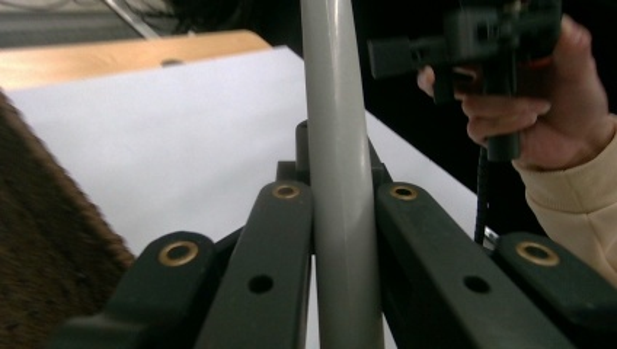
Of the spot at pixel (347, 118) and the spot at pixel (40, 19), which one is farther from the camera? Answer: the spot at pixel (40, 19)
Tell me how far it is between the spot at pixel (347, 118) and the grey rod at pixel (338, 146). (in cm) Answer: 0.9 centimetres
Find the depth of the spot at pixel (25, 89). (in cm) Answer: 33.7 centimetres
